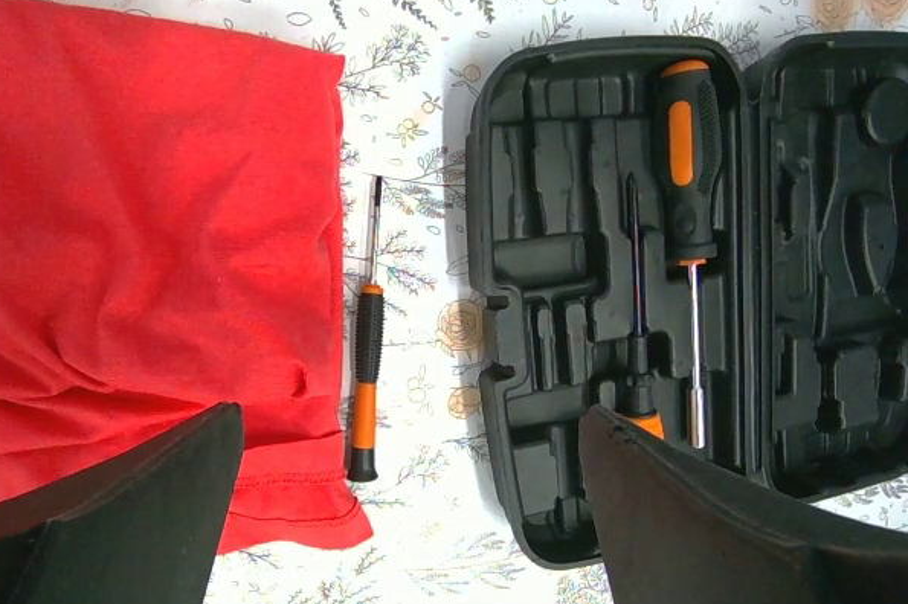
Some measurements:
Question: After the wrist spins the camera 180 degrees about its viewing axis, where does the red cloth @ (x=136, y=205) appear, right or left?
Answer: right

Question: If I push the case @ (x=804, y=284) from its right side, will it move toward the centre or away from the centre of the photo?
Answer: toward the centre

